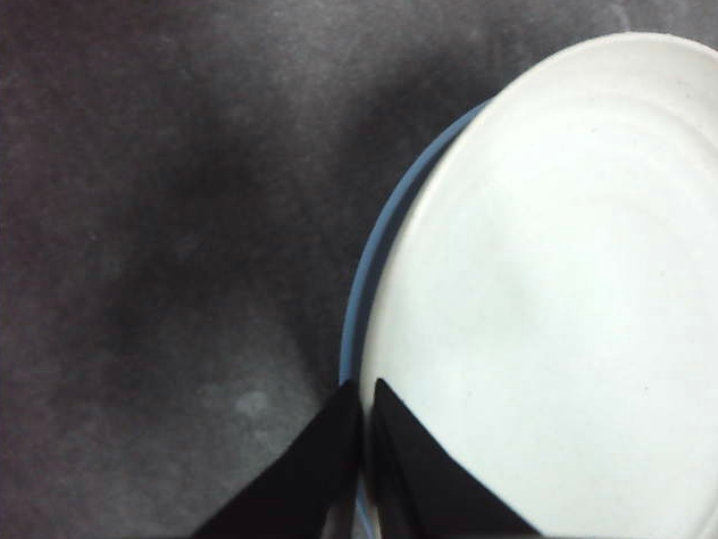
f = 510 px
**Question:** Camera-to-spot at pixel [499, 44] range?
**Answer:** around 198 mm

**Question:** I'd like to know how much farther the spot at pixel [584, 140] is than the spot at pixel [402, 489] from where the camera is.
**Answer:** around 79 mm

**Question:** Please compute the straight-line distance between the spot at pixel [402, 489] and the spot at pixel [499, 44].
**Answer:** around 175 mm

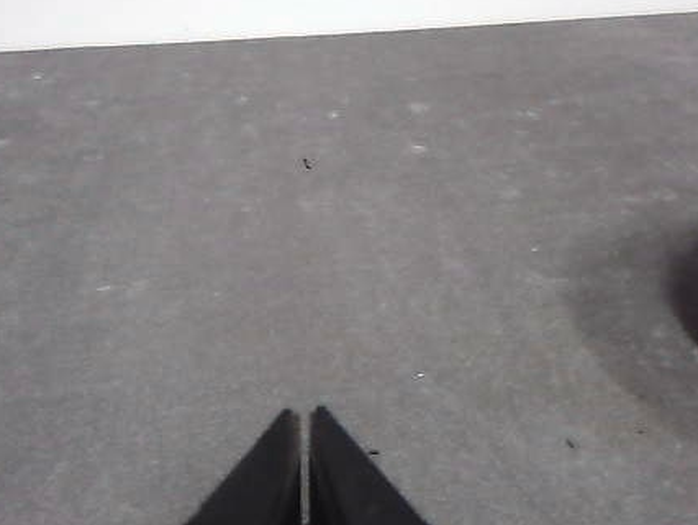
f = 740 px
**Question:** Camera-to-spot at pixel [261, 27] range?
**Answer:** around 684 mm

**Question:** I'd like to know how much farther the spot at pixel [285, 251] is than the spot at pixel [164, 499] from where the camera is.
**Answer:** around 133 mm

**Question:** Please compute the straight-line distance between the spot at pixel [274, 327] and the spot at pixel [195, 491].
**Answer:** around 94 mm

